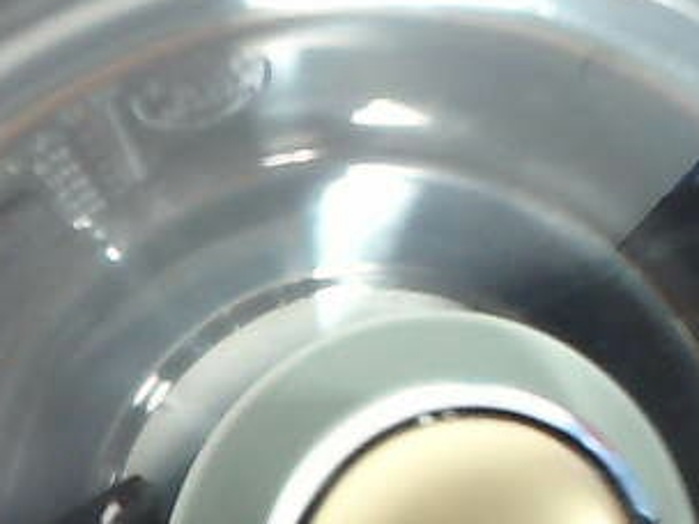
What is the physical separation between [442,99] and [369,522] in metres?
0.127

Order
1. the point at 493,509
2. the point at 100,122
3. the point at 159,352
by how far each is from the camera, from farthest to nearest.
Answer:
the point at 159,352 → the point at 100,122 → the point at 493,509

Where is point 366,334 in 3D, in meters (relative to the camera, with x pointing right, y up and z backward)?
(0.002, -0.010, -0.138)

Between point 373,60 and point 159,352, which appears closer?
point 373,60

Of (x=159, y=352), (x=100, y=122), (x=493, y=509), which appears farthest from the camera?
(x=159, y=352)

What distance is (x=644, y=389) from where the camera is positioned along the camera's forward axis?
0.264 metres

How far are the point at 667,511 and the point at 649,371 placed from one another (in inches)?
5.20

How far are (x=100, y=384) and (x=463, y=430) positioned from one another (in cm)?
16.1

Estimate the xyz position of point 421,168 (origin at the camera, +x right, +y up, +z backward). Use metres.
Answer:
(0.017, 0.022, -0.246)

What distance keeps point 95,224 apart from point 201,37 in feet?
0.177

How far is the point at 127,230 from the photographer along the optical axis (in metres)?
0.239

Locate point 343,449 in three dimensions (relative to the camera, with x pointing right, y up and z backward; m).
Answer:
(-0.001, -0.020, -0.115)

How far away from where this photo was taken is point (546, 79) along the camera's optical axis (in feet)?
0.685

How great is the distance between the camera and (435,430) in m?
0.115

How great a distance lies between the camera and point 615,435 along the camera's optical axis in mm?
133

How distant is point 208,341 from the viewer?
10.71 inches

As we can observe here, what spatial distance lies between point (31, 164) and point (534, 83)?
3.86 inches

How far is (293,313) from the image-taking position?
27.0cm

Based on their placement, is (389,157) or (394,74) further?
(389,157)

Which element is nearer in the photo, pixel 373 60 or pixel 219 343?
pixel 373 60

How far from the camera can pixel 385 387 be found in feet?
0.433

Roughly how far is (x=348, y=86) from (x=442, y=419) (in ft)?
0.375

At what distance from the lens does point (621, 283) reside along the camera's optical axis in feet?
0.874
